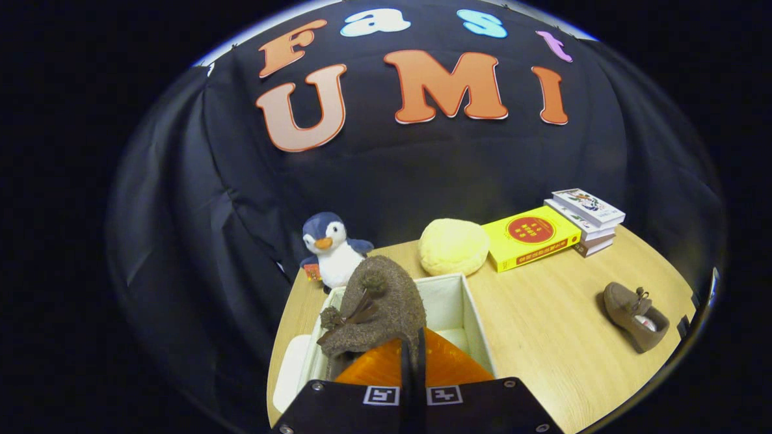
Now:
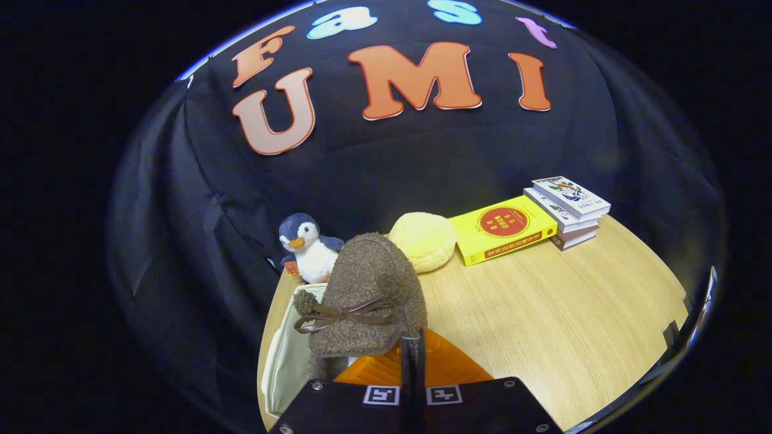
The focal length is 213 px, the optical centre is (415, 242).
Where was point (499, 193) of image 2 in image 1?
[522, 203]
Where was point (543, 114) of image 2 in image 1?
[561, 127]
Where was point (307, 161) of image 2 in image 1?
[331, 161]
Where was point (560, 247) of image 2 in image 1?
[583, 254]
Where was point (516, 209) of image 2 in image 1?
[541, 218]
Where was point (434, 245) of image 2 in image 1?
[471, 250]
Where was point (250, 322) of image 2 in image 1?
[252, 324]
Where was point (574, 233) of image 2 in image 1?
[595, 241]
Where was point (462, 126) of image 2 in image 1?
[489, 136]
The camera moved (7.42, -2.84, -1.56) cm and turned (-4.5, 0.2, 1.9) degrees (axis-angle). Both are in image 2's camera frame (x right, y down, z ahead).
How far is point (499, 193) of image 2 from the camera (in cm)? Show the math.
In image 1: (522, 203)
Lens distortion: too large to triangulate
Depth by eye: about 71.4 cm
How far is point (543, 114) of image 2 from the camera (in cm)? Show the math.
In image 1: (561, 127)
Lens distortion: too large to triangulate
Depth by eye: about 52.4 cm
